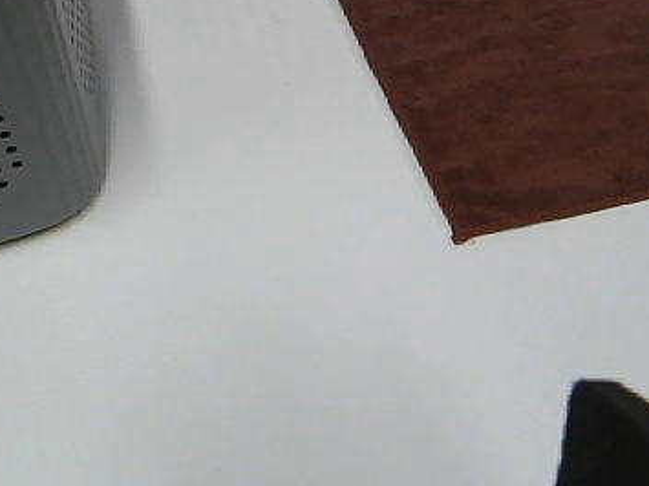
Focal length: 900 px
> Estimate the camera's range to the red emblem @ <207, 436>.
I can't answer that: there isn't a red emblem in the photo.
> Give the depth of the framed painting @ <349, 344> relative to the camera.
The camera can't see the framed painting from here.
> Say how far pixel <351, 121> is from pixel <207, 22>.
approx 5 in
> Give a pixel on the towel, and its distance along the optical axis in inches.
<595, 26>, 22 in
